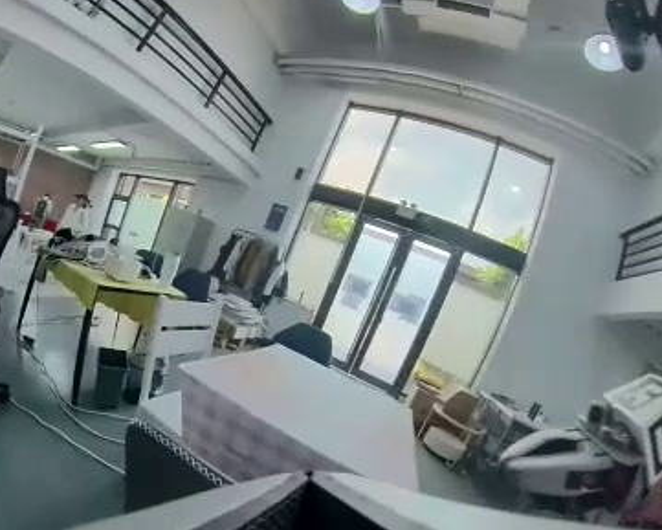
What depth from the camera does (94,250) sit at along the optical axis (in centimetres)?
144.3

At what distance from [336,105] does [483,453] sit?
5516mm

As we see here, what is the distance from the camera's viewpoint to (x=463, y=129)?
444.0 centimetres

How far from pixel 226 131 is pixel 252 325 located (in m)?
2.884

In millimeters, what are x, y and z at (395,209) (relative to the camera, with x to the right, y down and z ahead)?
(983, -865, 4371)

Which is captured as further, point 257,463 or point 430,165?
point 430,165

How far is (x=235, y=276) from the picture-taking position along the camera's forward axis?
4.015 meters

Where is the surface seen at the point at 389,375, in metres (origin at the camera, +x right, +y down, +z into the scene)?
(0.904, 1.605, 3.864)

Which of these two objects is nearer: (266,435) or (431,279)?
(266,435)

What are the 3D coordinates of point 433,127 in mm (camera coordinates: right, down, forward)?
(1701, -2357, 4578)

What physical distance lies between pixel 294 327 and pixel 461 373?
2.968m

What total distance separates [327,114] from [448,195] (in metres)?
2.444

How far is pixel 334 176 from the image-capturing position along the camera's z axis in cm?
474.4

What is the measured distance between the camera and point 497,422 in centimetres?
222.1

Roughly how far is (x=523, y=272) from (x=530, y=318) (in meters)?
0.646

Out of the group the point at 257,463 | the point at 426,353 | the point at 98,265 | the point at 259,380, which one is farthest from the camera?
the point at 426,353

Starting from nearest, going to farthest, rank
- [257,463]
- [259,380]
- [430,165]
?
[257,463] < [259,380] < [430,165]

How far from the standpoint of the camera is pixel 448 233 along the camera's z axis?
4091 millimetres

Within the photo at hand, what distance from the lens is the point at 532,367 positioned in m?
3.148

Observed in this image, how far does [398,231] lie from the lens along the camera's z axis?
433.2cm

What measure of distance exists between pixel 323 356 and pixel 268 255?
264.7cm

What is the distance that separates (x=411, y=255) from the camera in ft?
13.815
